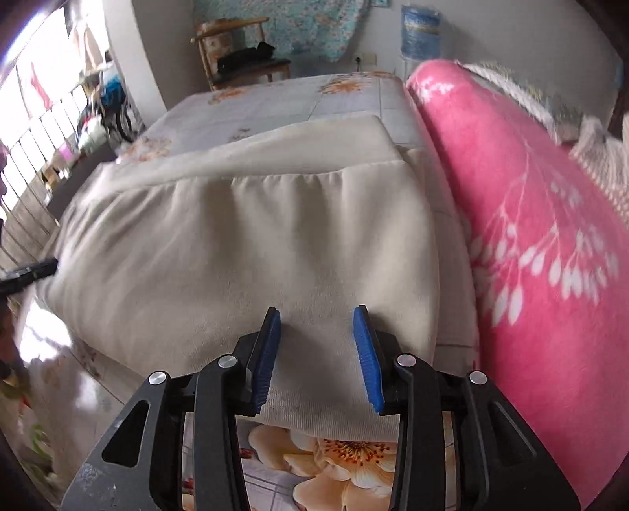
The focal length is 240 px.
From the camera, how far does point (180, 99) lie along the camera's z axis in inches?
45.54

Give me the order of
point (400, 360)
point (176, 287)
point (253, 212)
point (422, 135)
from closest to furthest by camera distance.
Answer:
point (400, 360)
point (176, 287)
point (253, 212)
point (422, 135)

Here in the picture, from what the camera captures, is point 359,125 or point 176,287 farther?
point 359,125

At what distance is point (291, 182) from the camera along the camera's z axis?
6.20 inches

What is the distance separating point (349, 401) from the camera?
3.65 inches

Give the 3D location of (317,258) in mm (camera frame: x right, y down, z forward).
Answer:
(-2, 0, 134)

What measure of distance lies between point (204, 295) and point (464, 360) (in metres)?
0.151

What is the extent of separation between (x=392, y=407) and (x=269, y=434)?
0.265 feet

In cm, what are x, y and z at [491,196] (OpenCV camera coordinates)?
(15.1, -5.4, 17.0)

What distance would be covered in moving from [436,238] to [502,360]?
0.096 m

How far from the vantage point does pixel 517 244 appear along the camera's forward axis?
0.449ft

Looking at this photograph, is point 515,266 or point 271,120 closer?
point 515,266

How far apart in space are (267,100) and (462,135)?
1.121 ft

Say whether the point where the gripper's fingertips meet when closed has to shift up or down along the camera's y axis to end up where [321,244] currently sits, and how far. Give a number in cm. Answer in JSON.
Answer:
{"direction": "up", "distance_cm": 4.4}

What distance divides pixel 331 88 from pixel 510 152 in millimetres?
335

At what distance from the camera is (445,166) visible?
0.237 meters

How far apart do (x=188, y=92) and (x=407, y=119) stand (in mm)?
1699

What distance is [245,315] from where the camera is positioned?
117 millimetres

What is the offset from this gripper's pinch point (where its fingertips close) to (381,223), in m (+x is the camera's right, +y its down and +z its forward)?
(0.033, -0.056, 0.005)

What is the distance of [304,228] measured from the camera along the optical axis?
142 millimetres

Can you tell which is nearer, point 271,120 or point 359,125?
point 359,125

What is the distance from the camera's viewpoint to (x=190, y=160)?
20.2 cm

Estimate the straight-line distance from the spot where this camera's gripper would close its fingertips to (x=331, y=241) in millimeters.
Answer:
47

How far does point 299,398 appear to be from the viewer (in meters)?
0.096

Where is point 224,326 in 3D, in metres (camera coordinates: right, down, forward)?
(-0.049, 0.035, 0.113)

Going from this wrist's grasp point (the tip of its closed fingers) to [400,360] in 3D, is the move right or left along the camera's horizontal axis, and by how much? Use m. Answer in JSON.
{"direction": "right", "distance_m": 0.027}

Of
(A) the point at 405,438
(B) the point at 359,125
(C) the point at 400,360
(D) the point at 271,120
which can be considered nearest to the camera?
(A) the point at 405,438
